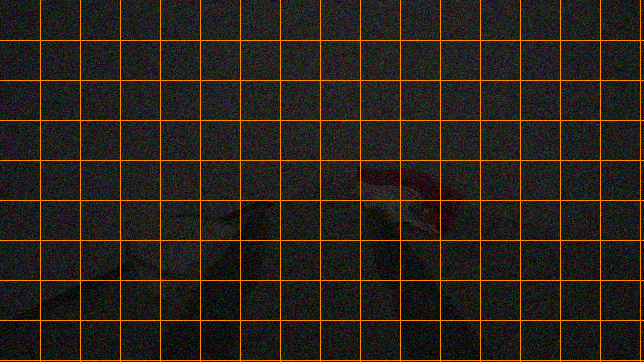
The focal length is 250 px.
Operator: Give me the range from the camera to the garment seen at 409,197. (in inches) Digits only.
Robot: 16.7
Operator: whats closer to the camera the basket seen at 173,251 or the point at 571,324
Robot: point at 571,324
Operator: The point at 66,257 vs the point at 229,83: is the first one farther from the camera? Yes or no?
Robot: No.
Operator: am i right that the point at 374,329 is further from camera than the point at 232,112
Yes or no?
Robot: No.
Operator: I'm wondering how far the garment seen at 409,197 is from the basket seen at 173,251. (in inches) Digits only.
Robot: 28.3
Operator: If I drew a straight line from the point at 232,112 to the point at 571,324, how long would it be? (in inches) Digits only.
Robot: 36.5
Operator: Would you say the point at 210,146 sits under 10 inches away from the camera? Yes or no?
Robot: No.
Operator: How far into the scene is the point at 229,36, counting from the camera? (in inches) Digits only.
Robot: 29.7
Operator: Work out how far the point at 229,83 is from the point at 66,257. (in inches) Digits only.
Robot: 25.7
